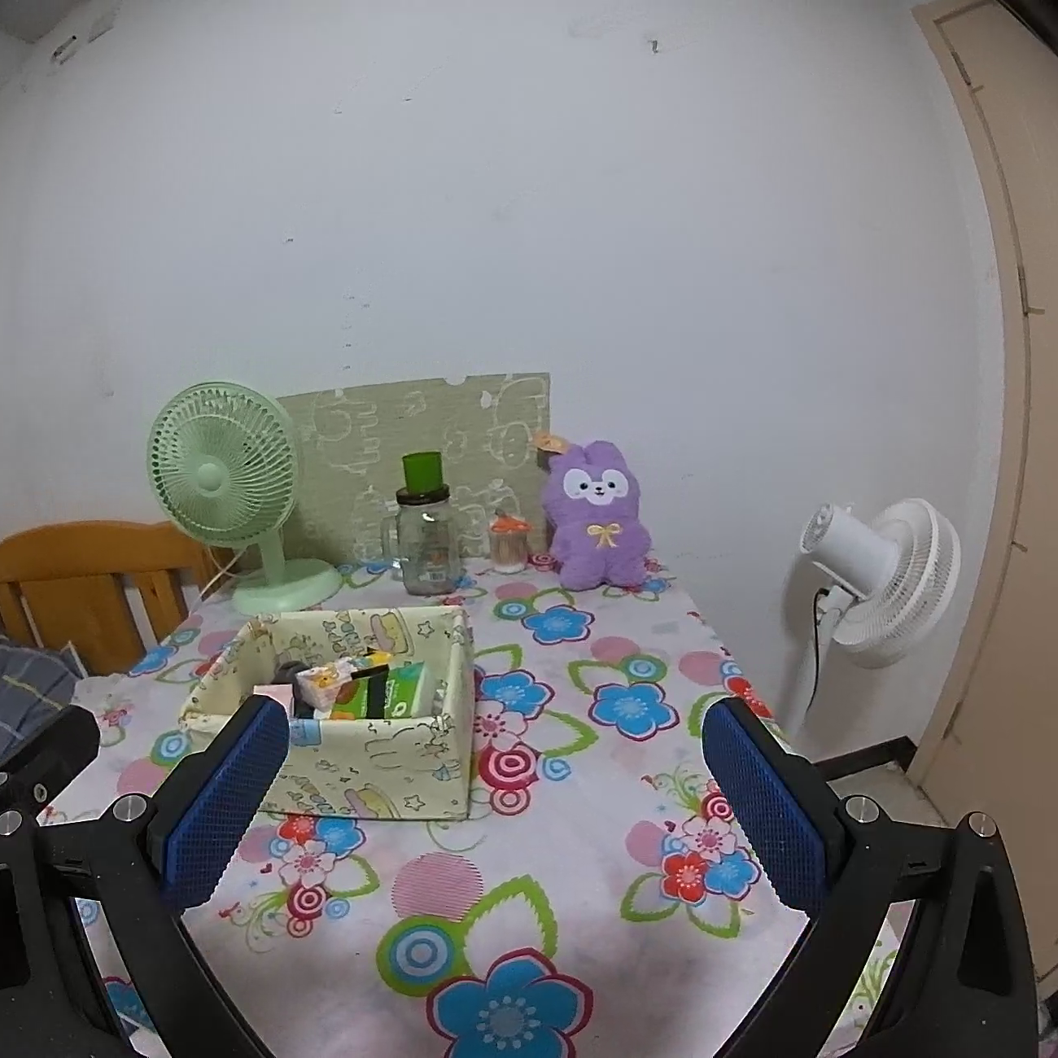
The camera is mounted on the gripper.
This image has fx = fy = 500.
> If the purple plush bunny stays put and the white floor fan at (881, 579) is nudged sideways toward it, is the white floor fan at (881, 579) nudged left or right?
Left.
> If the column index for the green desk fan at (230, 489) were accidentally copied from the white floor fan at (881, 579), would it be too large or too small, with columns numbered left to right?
Too large.
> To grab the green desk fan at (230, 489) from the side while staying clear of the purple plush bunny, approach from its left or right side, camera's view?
Left.
